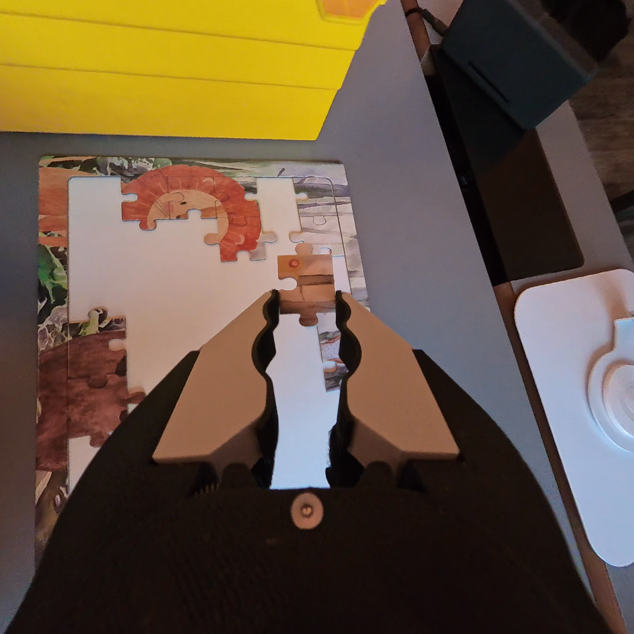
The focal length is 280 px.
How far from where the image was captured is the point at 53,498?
152 mm

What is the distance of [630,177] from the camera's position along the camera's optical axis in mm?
1450

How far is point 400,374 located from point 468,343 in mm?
175

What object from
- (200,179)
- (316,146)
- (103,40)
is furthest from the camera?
(316,146)

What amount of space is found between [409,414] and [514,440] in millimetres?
213

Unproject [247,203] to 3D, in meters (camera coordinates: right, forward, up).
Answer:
(-0.053, 0.209, 0.086)

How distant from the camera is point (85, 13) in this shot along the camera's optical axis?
0.12 m

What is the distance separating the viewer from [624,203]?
4.281ft

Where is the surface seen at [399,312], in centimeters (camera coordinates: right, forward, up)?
(6.5, 22.2, 0.3)

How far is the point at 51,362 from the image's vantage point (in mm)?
163

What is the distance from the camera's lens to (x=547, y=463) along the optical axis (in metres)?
0.23

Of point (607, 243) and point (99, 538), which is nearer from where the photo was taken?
point (99, 538)

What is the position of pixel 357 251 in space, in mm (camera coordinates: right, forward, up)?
(32, 223, 52)

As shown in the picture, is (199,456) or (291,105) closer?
(199,456)

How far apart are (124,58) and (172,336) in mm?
154

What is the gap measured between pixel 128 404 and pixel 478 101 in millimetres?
407

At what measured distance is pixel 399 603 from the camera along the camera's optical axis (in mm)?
40

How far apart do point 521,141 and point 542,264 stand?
13.2 centimetres

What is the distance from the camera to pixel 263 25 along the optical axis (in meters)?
0.14

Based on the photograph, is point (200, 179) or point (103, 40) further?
point (200, 179)

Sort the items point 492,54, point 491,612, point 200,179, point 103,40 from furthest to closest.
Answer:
point 492,54
point 200,179
point 103,40
point 491,612

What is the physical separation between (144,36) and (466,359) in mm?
283

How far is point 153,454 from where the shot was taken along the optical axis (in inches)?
2.46
